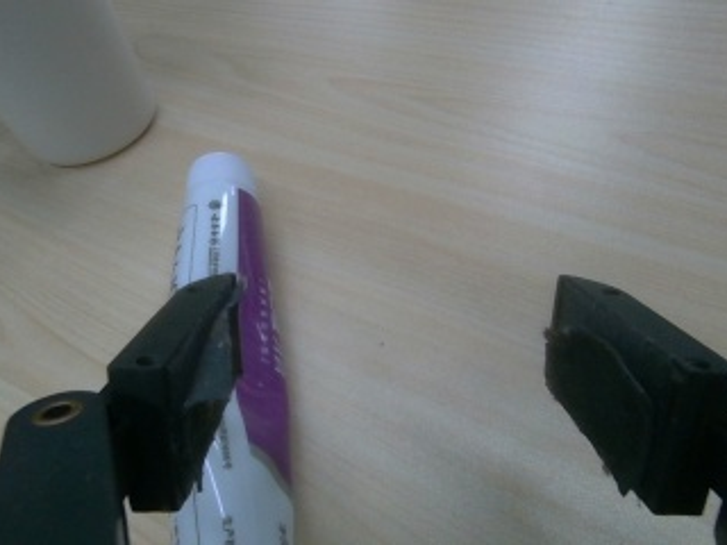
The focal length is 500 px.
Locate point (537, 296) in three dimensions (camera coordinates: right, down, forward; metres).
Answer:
(0.059, 0.008, 0.169)

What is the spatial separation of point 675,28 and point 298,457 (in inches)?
11.09

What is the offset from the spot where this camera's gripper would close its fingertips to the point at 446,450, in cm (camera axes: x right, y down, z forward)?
(1.8, 4.4, 2.9)

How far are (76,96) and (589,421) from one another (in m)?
0.237

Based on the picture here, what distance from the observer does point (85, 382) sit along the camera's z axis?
0.166 metres

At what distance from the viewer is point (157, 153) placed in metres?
0.241

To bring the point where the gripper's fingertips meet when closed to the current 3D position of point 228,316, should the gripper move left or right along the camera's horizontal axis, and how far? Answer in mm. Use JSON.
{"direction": "left", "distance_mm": 30}

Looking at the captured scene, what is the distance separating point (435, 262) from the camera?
0.183m

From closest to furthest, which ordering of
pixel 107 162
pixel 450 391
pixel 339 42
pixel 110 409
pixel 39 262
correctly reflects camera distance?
pixel 110 409, pixel 450 391, pixel 39 262, pixel 107 162, pixel 339 42

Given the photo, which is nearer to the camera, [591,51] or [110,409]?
[110,409]

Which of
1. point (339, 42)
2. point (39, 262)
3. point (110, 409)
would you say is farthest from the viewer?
point (339, 42)

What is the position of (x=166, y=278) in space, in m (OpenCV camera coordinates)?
(-0.077, 0.002, 0.191)

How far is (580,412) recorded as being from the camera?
8.7 centimetres

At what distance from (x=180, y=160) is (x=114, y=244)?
0.179ft

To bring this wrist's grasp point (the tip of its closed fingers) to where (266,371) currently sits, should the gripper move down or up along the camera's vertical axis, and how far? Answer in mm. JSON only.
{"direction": "down", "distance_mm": 22}

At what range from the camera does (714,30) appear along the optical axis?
25.4 cm

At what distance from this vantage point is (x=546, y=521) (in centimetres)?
12.8

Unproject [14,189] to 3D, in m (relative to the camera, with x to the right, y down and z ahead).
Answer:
(-0.172, -0.041, 0.237)

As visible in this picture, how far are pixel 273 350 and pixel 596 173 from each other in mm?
147

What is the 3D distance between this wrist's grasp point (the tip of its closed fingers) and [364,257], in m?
0.076

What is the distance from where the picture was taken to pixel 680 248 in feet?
0.575

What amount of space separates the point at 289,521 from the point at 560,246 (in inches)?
5.09

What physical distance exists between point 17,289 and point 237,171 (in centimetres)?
10.5

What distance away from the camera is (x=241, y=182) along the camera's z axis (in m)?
0.182

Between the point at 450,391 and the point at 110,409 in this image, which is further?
the point at 450,391

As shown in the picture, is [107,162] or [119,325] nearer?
[119,325]

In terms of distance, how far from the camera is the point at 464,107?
0.238m
